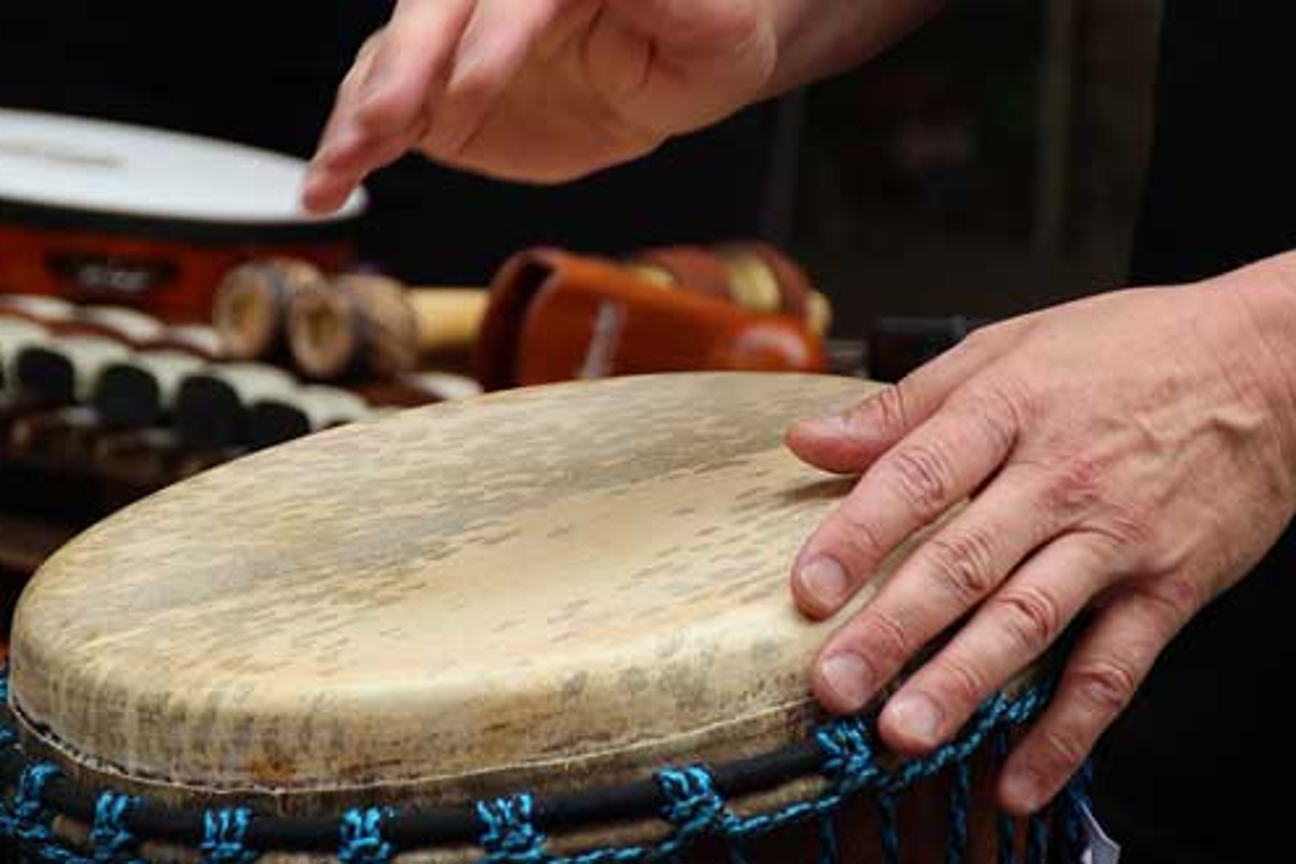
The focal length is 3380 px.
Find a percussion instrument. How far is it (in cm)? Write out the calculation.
Location: (621, 325)
Edges: (485, 315), (820, 344)
Size in pixels = sqrt((820 - 485)**2 + (344 - 315)**2) = 336 px
True size ~ 17.7 cm
Depth = focal length * true size / size in pixels = 3380 * 17.7 / 336 = 178.1 cm
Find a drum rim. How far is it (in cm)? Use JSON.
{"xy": [438, 818], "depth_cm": 104.5}
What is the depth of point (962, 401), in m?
1.090
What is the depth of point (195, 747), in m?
1.061
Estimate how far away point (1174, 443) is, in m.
1.089
